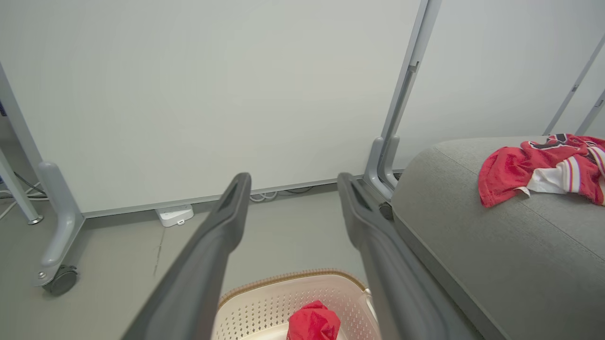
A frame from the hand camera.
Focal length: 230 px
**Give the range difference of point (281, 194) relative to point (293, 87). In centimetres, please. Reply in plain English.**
26.0 centimetres more distance.

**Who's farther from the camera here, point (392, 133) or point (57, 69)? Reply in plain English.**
Farther: point (392, 133)

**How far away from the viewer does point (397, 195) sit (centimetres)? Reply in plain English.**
Estimated at 68.0 centimetres.

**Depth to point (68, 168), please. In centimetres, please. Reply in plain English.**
Approximately 54.3 centimetres.

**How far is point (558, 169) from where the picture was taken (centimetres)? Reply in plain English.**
About 38.8 centimetres.

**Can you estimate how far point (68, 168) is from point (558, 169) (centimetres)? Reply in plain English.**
Looks like 103.9 centimetres.

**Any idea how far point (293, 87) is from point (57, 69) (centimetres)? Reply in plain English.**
Estimated: 51.1 centimetres.

